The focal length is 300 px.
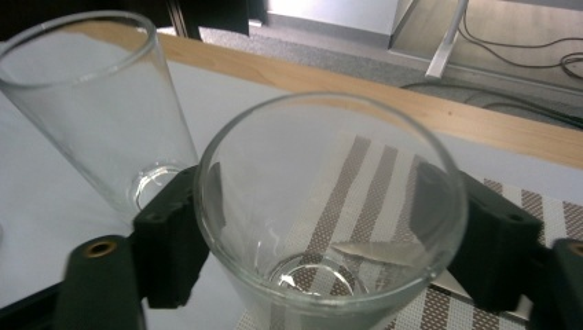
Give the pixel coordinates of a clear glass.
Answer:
(330, 227)

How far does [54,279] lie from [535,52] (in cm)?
201.9

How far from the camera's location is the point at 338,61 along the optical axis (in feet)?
4.96

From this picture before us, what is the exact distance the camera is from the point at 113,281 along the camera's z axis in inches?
2.05

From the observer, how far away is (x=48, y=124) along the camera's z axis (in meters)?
0.11

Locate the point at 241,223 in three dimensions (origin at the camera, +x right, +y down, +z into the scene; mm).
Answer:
(-16, 20, 101)

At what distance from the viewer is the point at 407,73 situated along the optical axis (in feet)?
4.66

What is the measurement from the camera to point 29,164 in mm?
226

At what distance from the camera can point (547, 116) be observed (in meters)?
1.19

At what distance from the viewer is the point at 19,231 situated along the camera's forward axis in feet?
0.62

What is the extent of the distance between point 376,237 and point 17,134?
301 millimetres

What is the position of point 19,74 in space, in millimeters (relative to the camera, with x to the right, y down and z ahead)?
(-111, -37, 122)

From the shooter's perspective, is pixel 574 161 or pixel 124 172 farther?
pixel 574 161

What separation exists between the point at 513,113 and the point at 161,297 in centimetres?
149.8

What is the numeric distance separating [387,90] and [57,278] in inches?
12.02

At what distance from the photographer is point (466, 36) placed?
1642mm

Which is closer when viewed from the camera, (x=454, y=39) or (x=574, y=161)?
(x=574, y=161)
